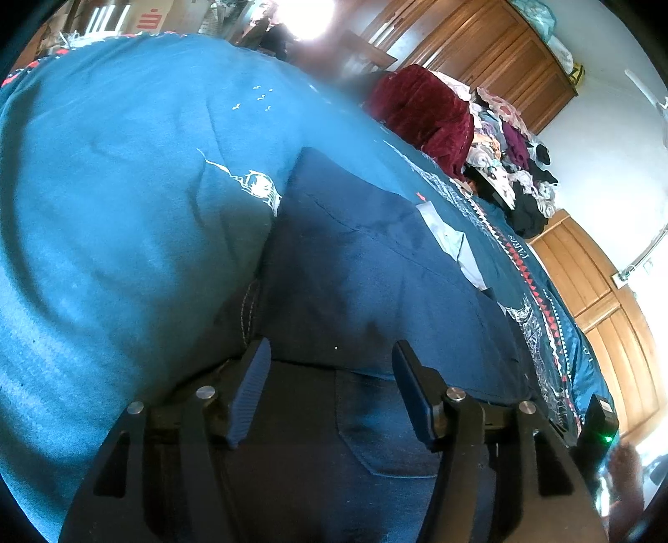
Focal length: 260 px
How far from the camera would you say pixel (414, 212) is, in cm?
Around 25.6 cm

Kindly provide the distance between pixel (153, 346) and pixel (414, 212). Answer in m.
Around 0.255 m

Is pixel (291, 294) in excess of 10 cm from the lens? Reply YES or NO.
YES

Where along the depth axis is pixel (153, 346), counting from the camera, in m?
Around 0.079 m

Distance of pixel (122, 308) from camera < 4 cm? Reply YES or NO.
NO

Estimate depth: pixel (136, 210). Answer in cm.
Around 9.7 cm

